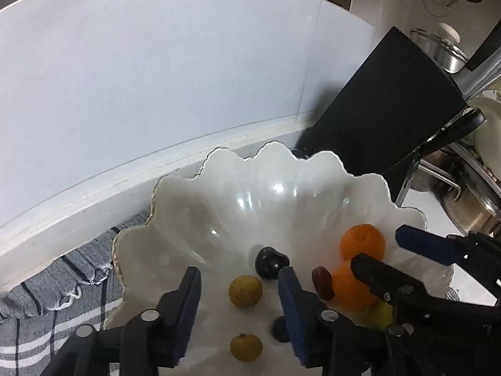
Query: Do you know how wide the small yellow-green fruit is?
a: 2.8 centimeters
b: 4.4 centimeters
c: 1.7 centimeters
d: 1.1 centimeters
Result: a
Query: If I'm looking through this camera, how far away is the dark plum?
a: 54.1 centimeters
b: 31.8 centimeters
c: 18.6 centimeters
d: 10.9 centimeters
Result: c
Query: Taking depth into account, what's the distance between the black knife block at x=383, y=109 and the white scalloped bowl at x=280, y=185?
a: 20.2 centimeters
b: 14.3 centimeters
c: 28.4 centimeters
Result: b
